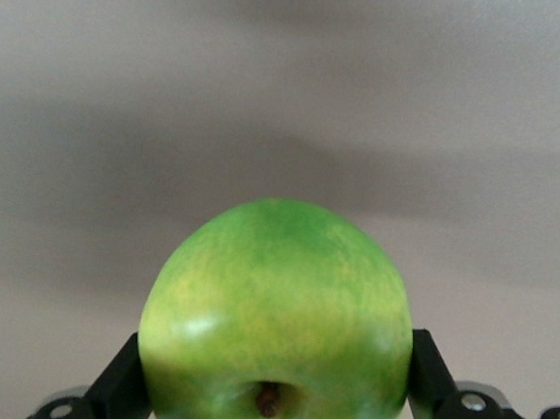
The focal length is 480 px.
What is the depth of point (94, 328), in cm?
31.9
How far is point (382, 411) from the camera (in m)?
0.124
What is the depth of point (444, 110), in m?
0.230
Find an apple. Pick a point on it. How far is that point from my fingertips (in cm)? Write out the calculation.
Where the fingertips would meet: pixel (281, 343), depth ≈ 16.4 cm
Apple: pixel (276, 325), depth ≈ 11.4 cm
Forward = object depth - fingertip depth = 11.4 - 16.4 = -5.0 cm
Right of the fingertips ≈ 0.2 cm
Down from the fingertips ≈ -2.3 cm
Distance = sqrt(forward^2 + right^2 + down^2) = sqrt((-5.0)^2 + 0.2^2 + (-2.3)^2) = 5.5 cm
